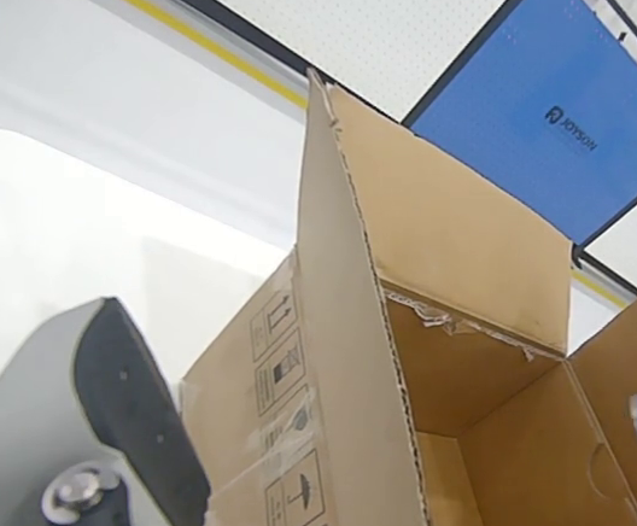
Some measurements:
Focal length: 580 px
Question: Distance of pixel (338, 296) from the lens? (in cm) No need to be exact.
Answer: 25

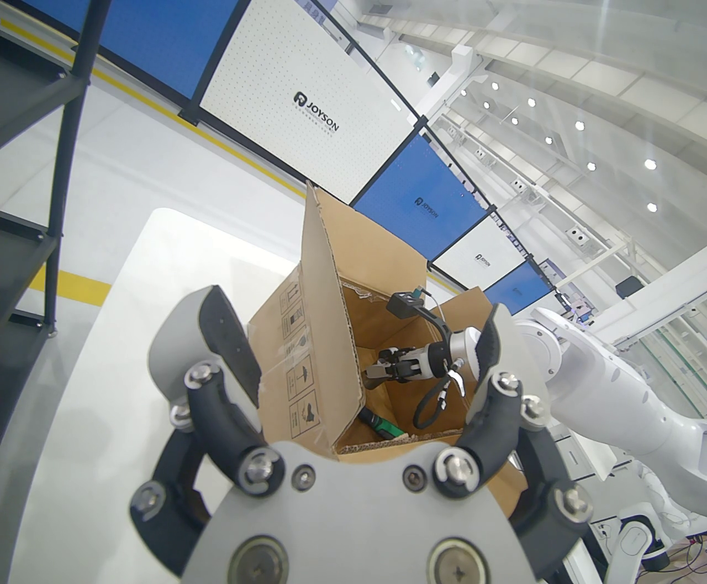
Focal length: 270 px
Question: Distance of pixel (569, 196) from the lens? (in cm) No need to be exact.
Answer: 566

